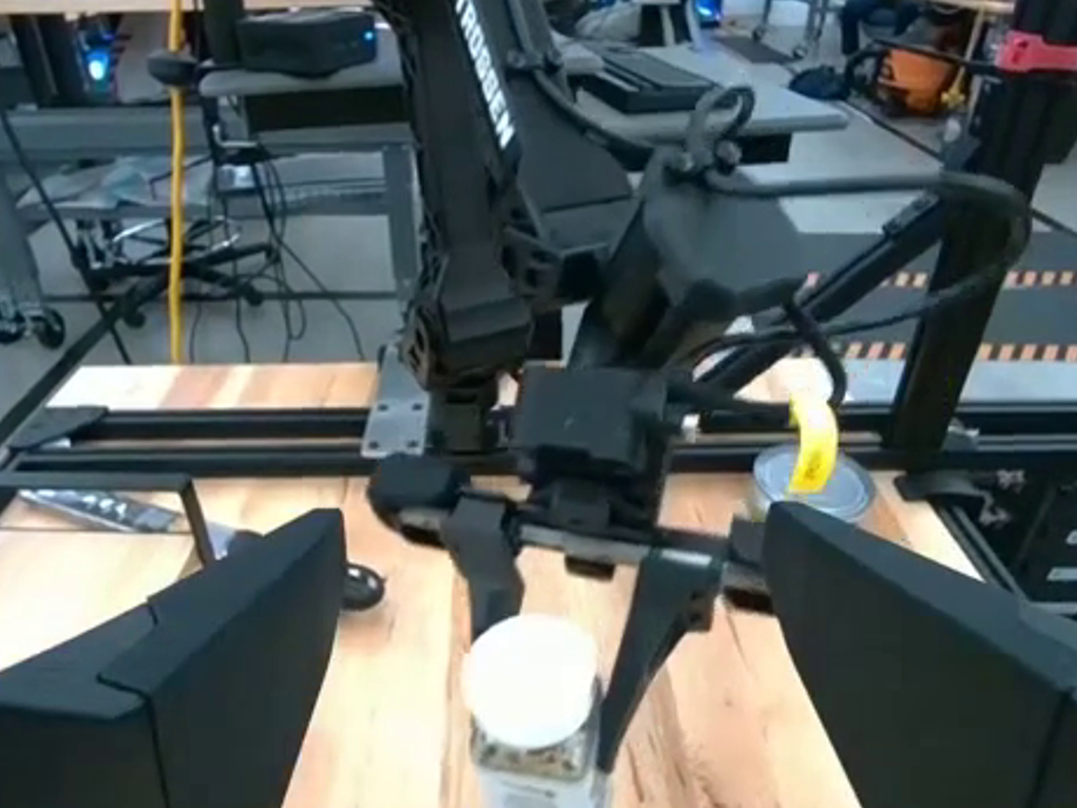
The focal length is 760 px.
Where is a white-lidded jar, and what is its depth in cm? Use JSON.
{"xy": [532, 692], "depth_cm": 25.4}
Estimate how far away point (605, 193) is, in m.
0.397
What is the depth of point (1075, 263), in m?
2.818
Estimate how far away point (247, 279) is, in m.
2.600
